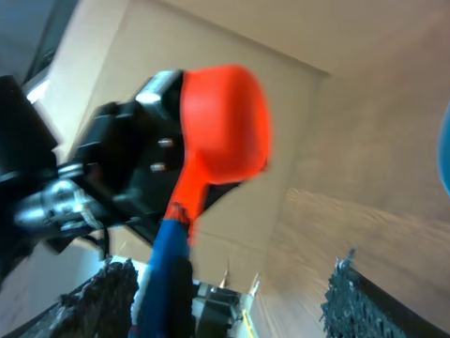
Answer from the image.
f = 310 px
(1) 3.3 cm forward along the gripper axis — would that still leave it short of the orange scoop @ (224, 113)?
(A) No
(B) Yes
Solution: B
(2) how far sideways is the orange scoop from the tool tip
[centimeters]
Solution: 0.6 cm left
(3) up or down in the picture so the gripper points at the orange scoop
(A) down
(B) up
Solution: B
